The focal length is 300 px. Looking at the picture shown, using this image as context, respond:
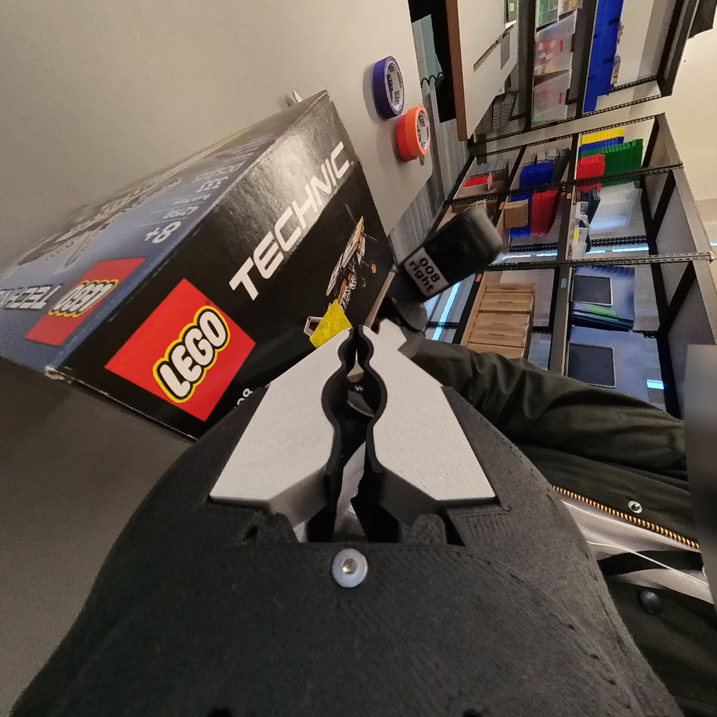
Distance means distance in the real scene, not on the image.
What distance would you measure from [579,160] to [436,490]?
13.512 feet

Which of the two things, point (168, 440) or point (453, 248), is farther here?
point (168, 440)

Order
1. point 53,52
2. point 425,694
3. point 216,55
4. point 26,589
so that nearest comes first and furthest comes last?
point 425,694 → point 53,52 → point 26,589 → point 216,55

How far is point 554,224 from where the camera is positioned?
3.088m

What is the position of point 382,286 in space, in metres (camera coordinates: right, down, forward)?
(0.014, -0.043, 0.179)

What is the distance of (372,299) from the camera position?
17.3 cm

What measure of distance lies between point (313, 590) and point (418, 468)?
0.109 ft

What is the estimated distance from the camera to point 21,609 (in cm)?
25.4

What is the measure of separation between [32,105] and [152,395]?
31.4 cm

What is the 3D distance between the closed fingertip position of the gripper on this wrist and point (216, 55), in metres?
0.410

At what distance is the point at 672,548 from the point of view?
30.8cm

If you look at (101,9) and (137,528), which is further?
(101,9)

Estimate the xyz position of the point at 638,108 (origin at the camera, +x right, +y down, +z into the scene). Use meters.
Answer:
(2.884, -2.576, 3.100)

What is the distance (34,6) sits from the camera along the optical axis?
0.224m

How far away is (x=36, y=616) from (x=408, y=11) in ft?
3.837

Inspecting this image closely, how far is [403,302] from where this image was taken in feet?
0.874

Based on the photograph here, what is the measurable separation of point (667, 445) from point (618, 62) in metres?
4.752

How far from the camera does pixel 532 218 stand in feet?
9.797

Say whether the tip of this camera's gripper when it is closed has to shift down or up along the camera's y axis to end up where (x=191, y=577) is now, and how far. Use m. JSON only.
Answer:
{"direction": "down", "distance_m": 0.050}

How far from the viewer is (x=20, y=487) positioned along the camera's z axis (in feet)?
0.806

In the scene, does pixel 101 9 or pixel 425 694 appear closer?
pixel 425 694

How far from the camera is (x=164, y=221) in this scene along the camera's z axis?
104mm

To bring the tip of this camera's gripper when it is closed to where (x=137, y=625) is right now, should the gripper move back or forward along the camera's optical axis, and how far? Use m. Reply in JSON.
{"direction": "back", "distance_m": 0.109}

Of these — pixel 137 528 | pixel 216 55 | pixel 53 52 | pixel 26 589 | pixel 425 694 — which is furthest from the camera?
pixel 216 55

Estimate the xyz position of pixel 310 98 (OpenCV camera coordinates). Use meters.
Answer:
(-0.021, -0.114, 0.132)

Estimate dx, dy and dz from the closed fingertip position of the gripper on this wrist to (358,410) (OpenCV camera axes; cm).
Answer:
(0.1, 9.1, 29.5)

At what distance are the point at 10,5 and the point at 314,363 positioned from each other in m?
0.360
